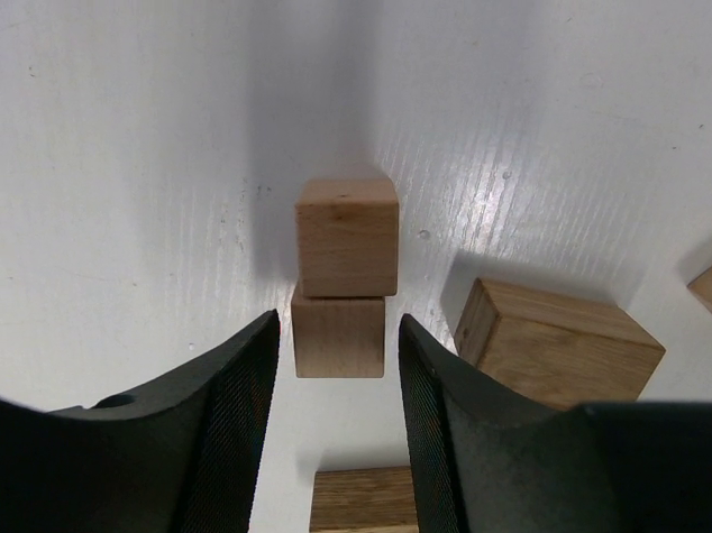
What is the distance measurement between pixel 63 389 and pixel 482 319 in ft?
0.582

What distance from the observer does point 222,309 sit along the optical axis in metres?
0.170

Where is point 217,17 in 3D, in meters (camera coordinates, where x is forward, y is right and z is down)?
(0.129, -0.041, -0.074)

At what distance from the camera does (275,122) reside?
14.1cm

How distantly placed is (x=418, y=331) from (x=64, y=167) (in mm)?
130

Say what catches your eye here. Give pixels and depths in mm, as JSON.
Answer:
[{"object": "darker wooden block", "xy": [558, 340], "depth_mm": 141}]

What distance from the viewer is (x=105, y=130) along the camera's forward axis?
14.2cm

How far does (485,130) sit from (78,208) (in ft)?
0.467

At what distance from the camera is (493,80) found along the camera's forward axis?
0.445 feet

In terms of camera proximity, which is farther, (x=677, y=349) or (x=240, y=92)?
(x=677, y=349)

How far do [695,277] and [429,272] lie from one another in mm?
100

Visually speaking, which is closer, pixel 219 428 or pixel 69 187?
pixel 219 428

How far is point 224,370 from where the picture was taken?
0.093m

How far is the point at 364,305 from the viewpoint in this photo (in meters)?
0.136

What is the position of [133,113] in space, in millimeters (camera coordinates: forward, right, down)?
(140, -72, -49)

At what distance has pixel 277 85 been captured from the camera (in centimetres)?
13.7

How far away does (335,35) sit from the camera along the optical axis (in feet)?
0.429

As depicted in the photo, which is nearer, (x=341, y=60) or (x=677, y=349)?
(x=341, y=60)
